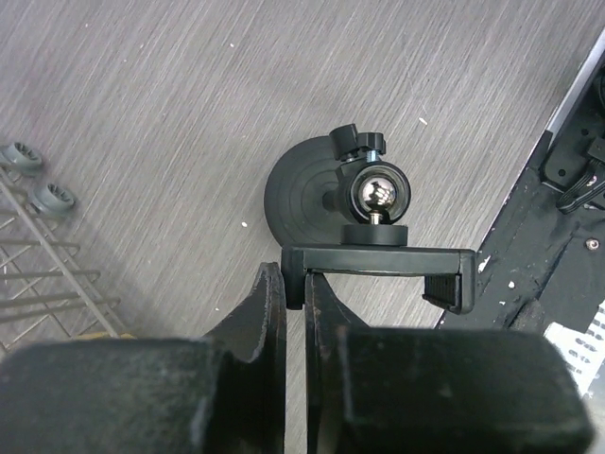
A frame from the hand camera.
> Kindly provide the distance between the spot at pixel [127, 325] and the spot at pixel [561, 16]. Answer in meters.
Around 0.483 meters, point to point.
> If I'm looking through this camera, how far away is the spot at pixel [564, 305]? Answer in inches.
The depth is 12.1 inches.
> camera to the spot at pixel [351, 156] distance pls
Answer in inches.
Depth: 6.4 inches.
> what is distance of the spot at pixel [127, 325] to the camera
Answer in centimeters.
It's 34.1 centimeters away.
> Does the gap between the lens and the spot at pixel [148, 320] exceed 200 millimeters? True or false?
true
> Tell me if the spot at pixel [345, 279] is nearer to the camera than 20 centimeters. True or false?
false
